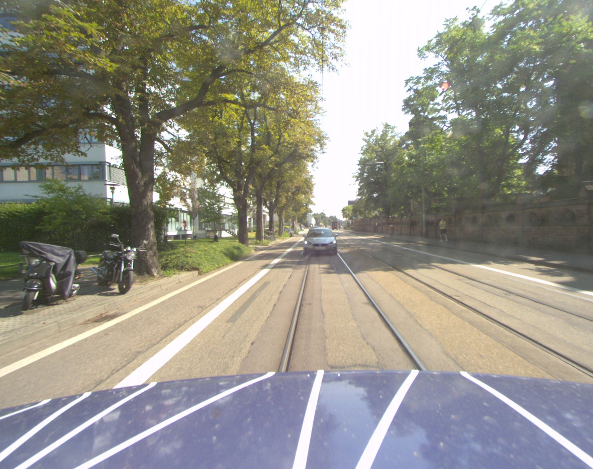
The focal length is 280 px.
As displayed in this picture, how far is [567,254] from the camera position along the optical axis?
35.5 ft

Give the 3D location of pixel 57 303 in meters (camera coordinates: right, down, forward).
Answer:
(-4.90, 1.42, 6.26)

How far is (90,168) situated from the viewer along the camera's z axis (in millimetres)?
24673

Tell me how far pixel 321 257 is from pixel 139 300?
8819mm

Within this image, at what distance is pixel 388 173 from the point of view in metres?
49.6

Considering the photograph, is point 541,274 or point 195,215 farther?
point 195,215

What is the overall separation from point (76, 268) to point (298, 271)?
6.18 meters

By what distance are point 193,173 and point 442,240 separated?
18199 millimetres

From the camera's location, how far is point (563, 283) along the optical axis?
6.96 m

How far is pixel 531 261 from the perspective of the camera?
10.1 meters

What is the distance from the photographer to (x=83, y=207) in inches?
573

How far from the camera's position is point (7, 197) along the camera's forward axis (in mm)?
25193

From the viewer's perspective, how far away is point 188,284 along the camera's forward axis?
9.34 meters

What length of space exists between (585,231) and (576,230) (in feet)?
1.67

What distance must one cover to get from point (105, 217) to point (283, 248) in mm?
11042

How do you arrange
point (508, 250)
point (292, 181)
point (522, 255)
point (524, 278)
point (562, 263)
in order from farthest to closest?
point (292, 181)
point (508, 250)
point (522, 255)
point (562, 263)
point (524, 278)

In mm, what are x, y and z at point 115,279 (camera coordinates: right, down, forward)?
(-4462, 1107, 7402)

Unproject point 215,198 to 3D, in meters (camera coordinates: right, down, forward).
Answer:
(-8.30, -3.78, 30.23)

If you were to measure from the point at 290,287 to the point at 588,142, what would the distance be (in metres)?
20.6

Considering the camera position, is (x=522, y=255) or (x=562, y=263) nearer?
(x=562, y=263)

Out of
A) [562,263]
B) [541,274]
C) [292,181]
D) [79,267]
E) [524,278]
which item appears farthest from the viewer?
[292,181]

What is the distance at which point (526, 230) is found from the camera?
13.1 m

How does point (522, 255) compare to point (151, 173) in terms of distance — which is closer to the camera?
point (151, 173)
